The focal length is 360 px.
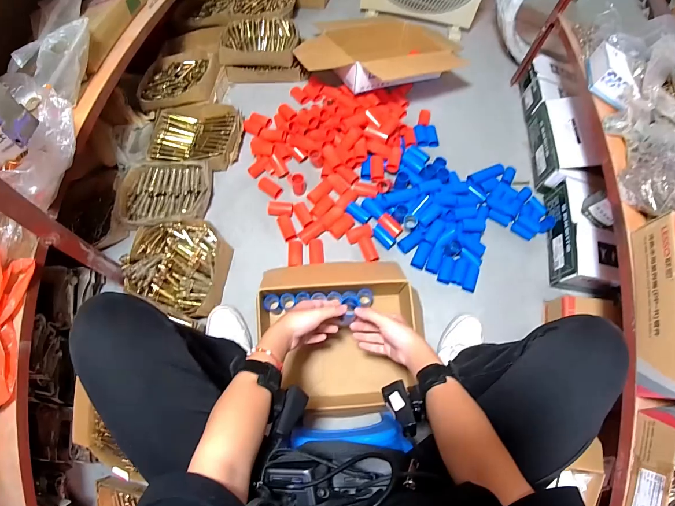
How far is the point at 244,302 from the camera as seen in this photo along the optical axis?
705mm

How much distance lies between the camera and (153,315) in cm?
33.7

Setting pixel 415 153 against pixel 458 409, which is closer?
pixel 458 409

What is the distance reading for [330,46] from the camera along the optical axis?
0.76 m

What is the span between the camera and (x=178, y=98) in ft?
2.48

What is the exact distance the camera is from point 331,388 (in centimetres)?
63.9

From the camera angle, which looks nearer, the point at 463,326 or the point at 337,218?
the point at 463,326

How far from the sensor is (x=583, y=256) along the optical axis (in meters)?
0.64

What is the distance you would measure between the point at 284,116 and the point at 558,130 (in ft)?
2.21

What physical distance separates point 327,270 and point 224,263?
21.0 cm

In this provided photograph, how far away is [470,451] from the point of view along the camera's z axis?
0.28 meters

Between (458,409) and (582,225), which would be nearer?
(458,409)

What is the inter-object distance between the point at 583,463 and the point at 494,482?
353 mm

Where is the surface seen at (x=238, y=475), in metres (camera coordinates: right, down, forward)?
(-0.091, 0.186, 0.254)

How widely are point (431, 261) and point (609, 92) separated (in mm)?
534

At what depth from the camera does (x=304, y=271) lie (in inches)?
27.28

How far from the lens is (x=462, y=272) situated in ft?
2.37

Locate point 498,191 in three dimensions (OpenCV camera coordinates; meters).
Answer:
(0.376, -0.154, 0.776)

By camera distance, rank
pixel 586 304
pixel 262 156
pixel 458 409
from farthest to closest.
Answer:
pixel 262 156
pixel 586 304
pixel 458 409

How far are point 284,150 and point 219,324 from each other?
1.344 ft

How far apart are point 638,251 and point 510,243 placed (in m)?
0.36

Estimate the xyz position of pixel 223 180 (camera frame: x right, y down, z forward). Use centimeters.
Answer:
(-26.9, -17.2, 79.8)

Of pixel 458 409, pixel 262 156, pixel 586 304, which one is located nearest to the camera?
pixel 458 409
